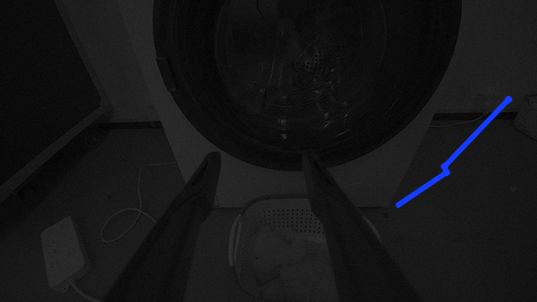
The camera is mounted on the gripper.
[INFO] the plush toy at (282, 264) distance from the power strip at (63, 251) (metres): 0.646
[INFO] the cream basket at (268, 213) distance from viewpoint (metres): 0.546
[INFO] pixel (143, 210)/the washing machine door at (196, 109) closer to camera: washing machine door at (196, 109)
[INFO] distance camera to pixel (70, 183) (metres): 0.836
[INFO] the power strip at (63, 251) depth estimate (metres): 0.567
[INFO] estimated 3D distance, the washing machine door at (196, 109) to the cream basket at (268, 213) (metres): 0.323
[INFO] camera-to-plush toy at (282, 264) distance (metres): 0.439
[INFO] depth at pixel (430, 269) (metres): 0.505
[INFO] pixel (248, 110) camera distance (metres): 0.462
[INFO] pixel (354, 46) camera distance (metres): 0.393
